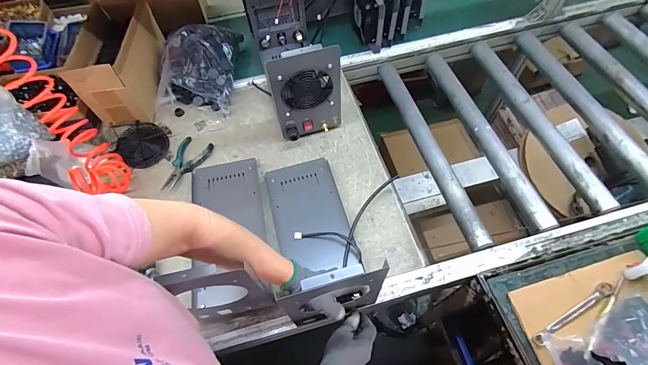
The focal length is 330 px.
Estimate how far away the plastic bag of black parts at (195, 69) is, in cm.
90.4
